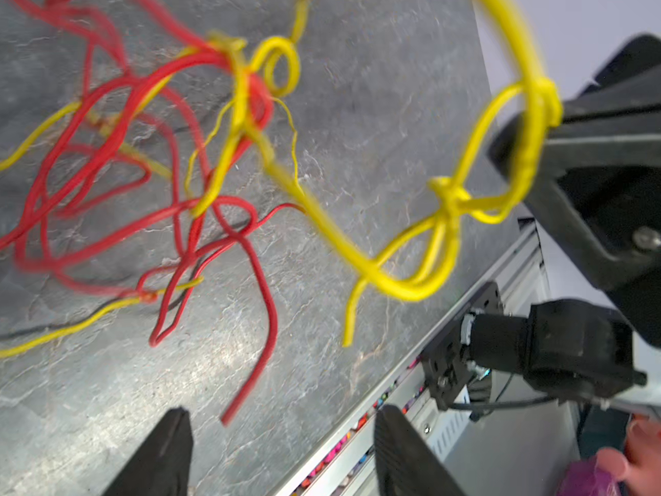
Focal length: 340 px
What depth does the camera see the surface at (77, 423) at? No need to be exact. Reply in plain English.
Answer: 0.17 m, roughly.
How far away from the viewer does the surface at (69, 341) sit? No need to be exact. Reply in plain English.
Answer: Looks like 0.17 m.
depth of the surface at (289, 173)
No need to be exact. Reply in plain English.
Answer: The surface at (289, 173) sits about 0.28 m away.
